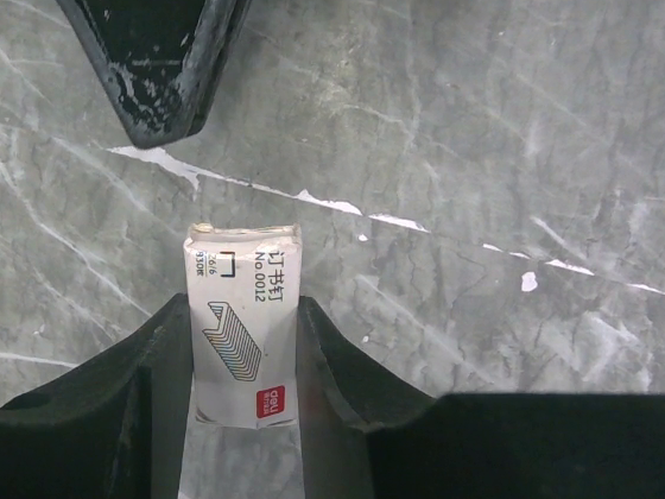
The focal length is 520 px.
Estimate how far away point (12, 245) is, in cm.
18.3
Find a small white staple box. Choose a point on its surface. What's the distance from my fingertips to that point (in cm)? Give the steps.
Where the fingertips would meet: at (243, 310), depth ≈ 14.9 cm
Small white staple box: at (244, 320), depth ≈ 13.4 cm
Ahead = object depth - fingertip depth = 13.4 - 14.9 = -1.5 cm
Right of the fingertips ≈ 0.1 cm
Down from the fingertips ≈ 0.1 cm
Distance = sqrt(ahead^2 + right^2 + down^2) = sqrt((-1.5)^2 + 0.1^2 + 0.1^2) = 1.5 cm
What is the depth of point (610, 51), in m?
0.17
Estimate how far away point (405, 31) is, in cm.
17.0
